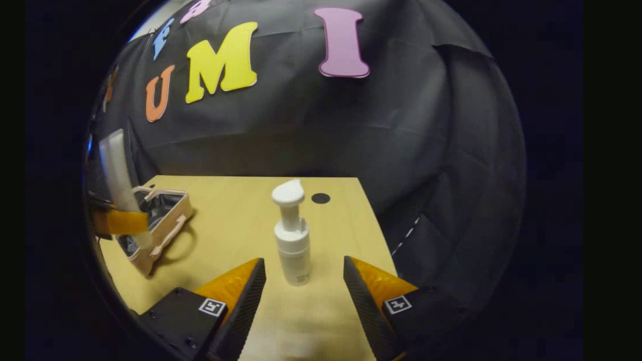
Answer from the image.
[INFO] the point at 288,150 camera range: 72.6 centimeters.
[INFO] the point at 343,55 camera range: 54.2 centimeters.
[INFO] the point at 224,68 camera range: 55.4 centimeters.
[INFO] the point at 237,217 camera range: 49.4 centimeters.
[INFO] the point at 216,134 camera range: 68.1 centimeters.
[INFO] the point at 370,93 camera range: 62.6 centimeters.
